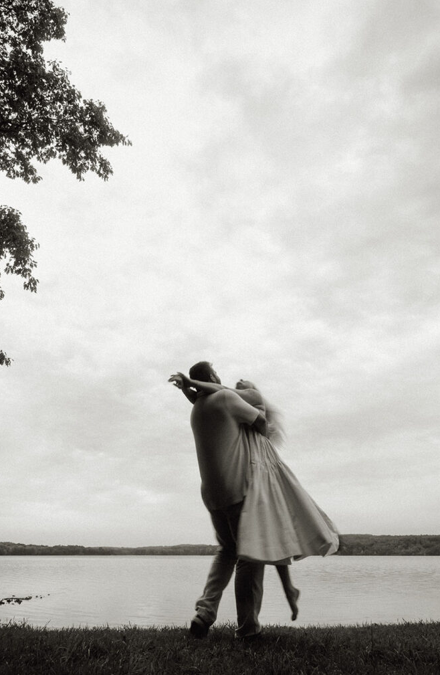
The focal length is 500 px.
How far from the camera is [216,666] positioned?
3823 mm

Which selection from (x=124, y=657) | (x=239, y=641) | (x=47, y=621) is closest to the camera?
(x=124, y=657)

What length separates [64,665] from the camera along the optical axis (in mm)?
3669

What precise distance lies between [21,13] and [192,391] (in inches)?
358

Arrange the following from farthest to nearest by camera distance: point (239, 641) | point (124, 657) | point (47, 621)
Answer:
1. point (47, 621)
2. point (239, 641)
3. point (124, 657)

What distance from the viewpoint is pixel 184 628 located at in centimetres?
574

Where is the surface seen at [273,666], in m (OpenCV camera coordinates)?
(0.41, 2.53, 3.83)

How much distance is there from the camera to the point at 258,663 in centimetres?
394

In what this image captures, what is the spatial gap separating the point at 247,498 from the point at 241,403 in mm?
903

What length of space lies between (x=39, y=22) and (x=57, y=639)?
10.7 m

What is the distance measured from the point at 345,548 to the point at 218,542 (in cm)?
125

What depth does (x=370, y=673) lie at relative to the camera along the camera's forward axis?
12.2 ft

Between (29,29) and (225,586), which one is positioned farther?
(29,29)

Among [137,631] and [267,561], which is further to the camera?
[137,631]

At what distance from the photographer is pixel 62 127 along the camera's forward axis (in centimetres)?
1000

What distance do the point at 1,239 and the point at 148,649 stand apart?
26.8 ft

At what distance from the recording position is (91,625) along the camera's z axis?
8282mm

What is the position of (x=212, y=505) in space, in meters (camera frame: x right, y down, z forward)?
(-0.07, 1.65, 4.90)

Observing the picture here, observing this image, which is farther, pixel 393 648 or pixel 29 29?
pixel 29 29

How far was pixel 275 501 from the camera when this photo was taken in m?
4.76

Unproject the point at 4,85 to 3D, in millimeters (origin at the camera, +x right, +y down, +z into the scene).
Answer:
(-4189, -4882, 9751)

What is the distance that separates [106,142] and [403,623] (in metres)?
10.1

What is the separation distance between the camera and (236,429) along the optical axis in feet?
16.3
